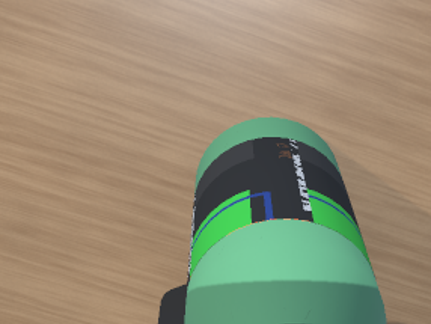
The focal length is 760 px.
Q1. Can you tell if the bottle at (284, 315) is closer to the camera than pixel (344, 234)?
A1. Yep

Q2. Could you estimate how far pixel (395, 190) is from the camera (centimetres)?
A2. 22.2

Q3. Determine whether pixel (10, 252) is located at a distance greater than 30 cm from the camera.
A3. Nope

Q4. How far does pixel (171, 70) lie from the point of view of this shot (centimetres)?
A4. 20.8

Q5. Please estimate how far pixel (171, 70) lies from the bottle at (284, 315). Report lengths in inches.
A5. 3.6

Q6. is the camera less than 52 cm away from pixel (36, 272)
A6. Yep

